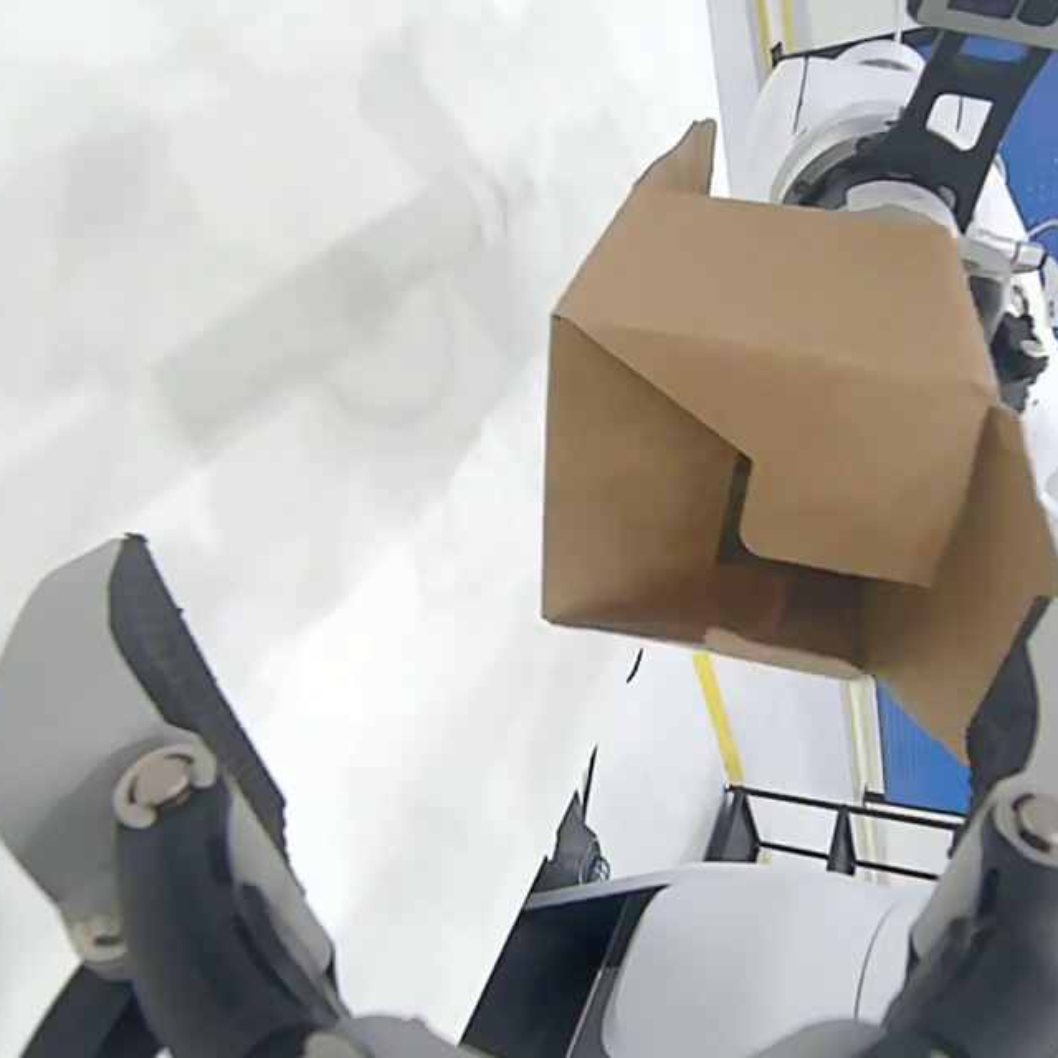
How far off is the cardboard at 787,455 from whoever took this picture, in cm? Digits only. 15.1
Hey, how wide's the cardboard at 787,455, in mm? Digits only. 91
